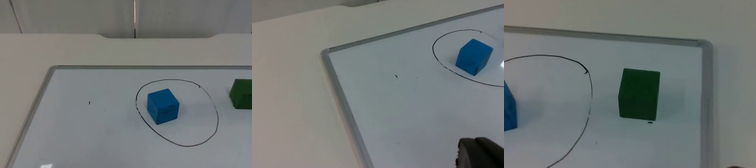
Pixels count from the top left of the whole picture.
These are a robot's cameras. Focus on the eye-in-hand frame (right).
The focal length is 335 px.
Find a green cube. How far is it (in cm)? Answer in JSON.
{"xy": [639, 94], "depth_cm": 41.8}
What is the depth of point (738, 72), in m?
0.50
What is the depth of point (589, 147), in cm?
43.0
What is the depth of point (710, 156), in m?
0.42
